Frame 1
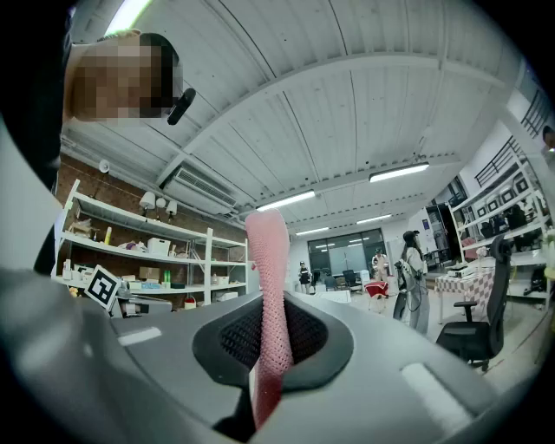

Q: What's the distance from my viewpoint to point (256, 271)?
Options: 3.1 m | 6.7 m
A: 3.1 m
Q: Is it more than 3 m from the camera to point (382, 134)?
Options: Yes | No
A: No
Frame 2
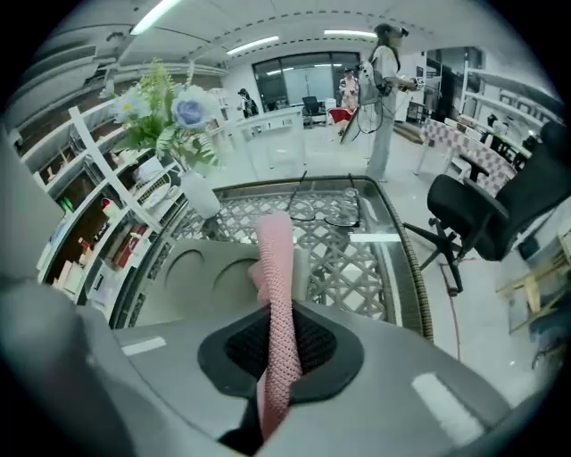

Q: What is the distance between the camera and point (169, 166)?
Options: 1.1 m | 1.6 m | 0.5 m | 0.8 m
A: 1.6 m
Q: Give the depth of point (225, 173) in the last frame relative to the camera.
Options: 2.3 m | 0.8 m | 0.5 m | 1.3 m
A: 2.3 m
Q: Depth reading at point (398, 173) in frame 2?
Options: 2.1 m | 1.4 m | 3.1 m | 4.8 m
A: 1.4 m
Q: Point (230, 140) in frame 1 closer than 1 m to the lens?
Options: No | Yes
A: No
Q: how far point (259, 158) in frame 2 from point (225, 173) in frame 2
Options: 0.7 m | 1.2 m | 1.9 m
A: 0.7 m
